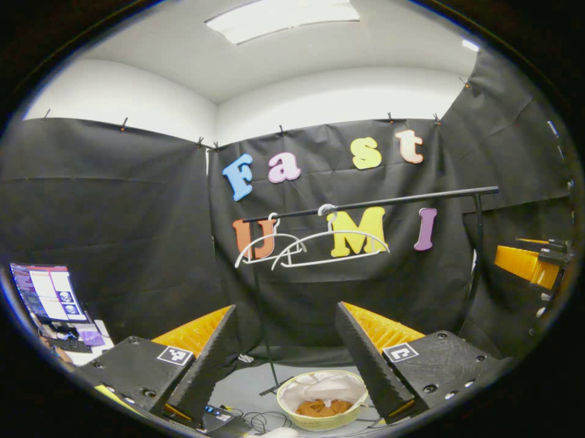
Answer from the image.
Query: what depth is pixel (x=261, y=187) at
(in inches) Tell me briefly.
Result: The z-distance from the camera to pixel (x=261, y=187) is 47.5 in.
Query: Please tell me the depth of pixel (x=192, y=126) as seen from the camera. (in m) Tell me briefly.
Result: The range from the camera to pixel (x=192, y=126) is 1.676 m.
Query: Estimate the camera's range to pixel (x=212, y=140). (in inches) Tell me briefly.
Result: The depth of pixel (x=212, y=140) is 74.9 in.
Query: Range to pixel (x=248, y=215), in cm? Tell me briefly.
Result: The range from the camera to pixel (x=248, y=215) is 123.0 cm.
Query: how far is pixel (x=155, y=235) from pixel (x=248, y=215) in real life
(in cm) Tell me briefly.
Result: The estimated distance from pixel (x=155, y=235) to pixel (x=248, y=215) is 59.9 cm.
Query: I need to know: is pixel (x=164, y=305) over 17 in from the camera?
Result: Yes
